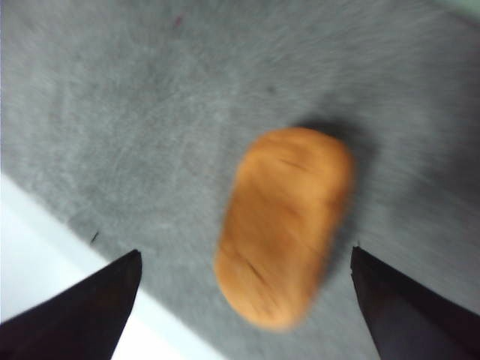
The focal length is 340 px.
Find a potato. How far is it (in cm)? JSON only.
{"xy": [285, 224], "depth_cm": 13.0}
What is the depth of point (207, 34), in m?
0.182
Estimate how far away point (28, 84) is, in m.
0.215
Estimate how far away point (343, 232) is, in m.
0.171
